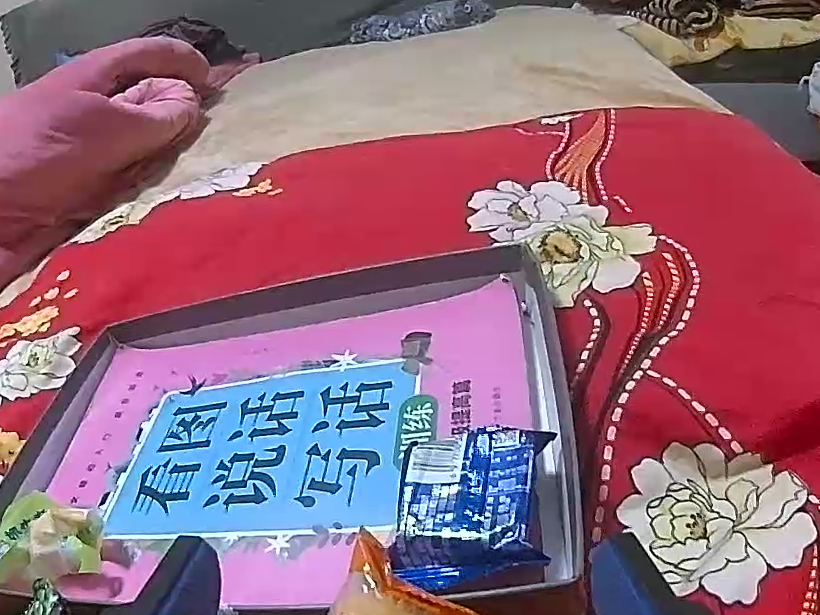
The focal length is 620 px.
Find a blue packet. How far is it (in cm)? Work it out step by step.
Location: (464, 522)
Edge pixels: (398, 506), (533, 512)
Apparent size = √((533 − 398)² + (512 − 506)²) = 135 px
Actual size ≈ 5.1 cm
Distance from the camera = focal length × actual size / apparent size = 620 × 5.1 / 135 = 23.4 cm
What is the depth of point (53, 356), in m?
0.419
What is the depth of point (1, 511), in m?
0.286
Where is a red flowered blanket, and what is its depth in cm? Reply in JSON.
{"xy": [819, 446], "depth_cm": 23.4}
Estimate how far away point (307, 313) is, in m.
0.388
